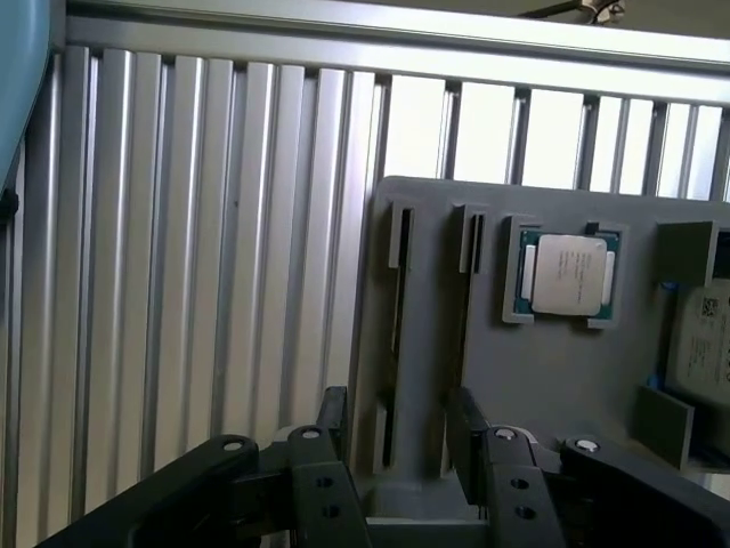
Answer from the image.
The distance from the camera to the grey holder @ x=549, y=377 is 25.7 centimetres.
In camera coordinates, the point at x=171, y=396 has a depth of 26.4 centimetres.
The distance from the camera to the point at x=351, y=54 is 25.2 centimetres.
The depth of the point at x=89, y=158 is 25.5 centimetres.
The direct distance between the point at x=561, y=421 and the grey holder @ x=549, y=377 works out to 2.8 centimetres.
